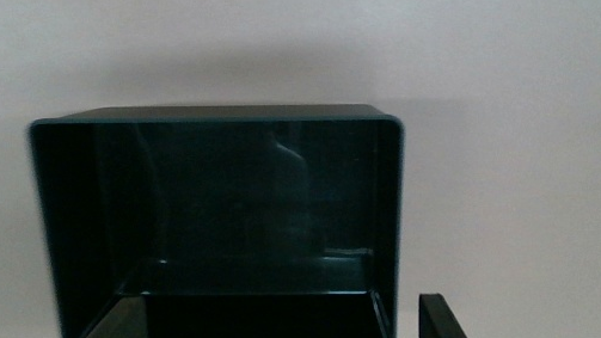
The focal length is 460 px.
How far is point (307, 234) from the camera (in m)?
0.497
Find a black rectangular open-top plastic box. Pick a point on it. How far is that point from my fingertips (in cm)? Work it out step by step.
Where the fingertips would meet: at (283, 302), depth ≈ 16.4 cm
Black rectangular open-top plastic box: at (247, 219), depth ≈ 49.4 cm
Forward = object depth − fingertip depth = 49.4 − 16.4 = 33.0 cm
Right of the fingertips ≈ -5.9 cm
Down from the fingertips ≈ 3.1 cm
Straight-line distance = √(forward² + right² + down²) = √(33.0² + (-5.9)² + 3.1²) = 33.7 cm
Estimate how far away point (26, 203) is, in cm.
51.4
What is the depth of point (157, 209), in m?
0.491
